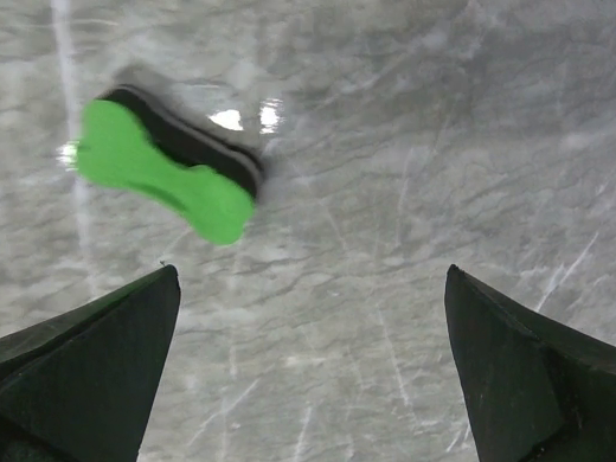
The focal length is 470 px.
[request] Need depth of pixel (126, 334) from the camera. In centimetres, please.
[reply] About 11.3 centimetres from the camera.
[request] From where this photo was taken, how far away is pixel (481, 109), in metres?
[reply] Somewhere near 0.179 metres.
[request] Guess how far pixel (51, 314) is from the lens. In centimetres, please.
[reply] 26.1 centimetres.
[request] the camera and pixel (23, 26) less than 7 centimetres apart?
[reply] no
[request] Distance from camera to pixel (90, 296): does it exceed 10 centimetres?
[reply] yes
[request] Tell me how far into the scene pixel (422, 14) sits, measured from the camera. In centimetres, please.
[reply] Approximately 16.1 centimetres.
